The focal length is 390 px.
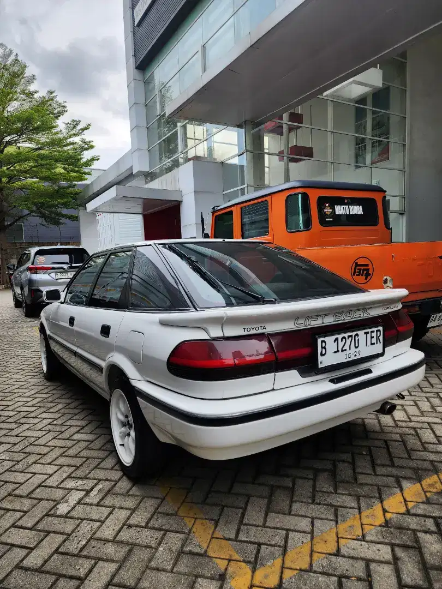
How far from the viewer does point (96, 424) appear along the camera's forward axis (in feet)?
10.9

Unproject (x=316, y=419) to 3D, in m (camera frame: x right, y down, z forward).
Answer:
(0.48, 0.63, 1.96)

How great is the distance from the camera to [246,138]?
12164 millimetres

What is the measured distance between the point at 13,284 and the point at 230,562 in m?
12.4

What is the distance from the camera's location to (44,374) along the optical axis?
15.6ft

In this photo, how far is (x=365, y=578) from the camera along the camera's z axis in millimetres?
1653

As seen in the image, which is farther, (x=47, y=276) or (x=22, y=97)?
(x=22, y=97)

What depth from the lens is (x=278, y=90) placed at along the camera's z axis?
1011cm

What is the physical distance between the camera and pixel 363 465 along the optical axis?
97.5 inches

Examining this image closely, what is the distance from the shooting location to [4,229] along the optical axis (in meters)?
22.2

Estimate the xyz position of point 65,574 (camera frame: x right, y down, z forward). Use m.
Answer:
(-0.69, 1.25, 1.75)

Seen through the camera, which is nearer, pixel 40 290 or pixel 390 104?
pixel 40 290

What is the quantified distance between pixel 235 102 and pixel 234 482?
1054 centimetres

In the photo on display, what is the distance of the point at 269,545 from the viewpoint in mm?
1862

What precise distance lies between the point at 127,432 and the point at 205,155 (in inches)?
517

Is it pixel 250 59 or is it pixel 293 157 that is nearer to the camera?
pixel 250 59

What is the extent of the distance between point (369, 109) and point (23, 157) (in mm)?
17365

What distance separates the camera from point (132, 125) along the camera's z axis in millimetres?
19266

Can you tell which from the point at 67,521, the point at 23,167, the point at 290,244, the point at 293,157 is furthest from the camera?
the point at 23,167

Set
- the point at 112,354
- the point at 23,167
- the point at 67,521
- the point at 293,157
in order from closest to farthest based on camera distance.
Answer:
the point at 67,521 < the point at 112,354 < the point at 293,157 < the point at 23,167

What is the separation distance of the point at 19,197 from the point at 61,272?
53.3ft

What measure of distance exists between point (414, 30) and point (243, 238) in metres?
5.71

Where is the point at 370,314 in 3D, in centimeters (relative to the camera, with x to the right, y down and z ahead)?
(88, 12, 230)
